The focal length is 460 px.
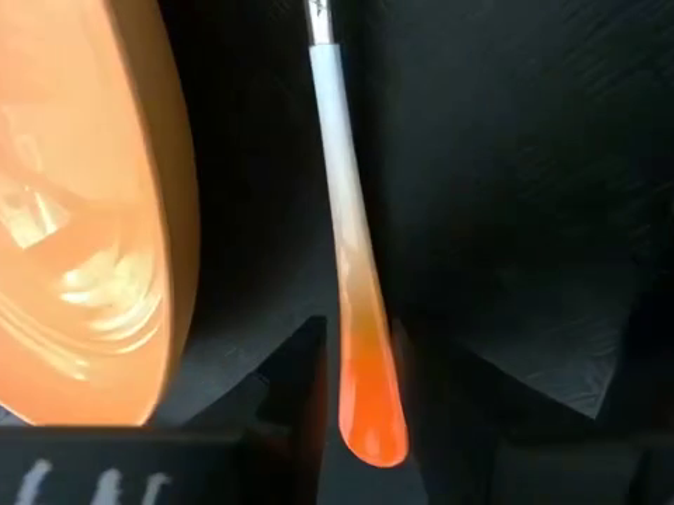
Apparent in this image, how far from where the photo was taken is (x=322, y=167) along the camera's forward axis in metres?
0.10

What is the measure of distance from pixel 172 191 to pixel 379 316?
5.4cm

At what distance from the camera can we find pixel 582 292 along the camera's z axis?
0.09 meters

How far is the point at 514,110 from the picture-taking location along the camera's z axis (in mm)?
81

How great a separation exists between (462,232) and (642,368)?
42 millimetres

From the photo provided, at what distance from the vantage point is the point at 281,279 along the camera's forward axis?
12.5cm

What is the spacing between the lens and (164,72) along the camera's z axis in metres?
0.09

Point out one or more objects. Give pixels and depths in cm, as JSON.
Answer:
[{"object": "plate", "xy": [21, 211], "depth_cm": 16.9}]

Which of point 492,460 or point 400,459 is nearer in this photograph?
point 492,460

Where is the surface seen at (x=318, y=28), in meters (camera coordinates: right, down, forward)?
(-0.004, -0.042, 0.087)

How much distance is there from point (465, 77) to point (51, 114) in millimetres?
125

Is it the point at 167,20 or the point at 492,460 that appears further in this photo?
the point at 167,20

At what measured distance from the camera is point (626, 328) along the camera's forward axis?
0.289 feet

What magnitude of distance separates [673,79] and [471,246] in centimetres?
4.2

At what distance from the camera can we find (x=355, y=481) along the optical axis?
15.2cm

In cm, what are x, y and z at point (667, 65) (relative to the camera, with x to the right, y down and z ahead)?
(4.8, -2.7, 6.9)

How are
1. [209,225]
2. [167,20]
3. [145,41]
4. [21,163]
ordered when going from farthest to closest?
[21,163] → [209,225] → [167,20] → [145,41]

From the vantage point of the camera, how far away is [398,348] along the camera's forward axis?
0.343 feet
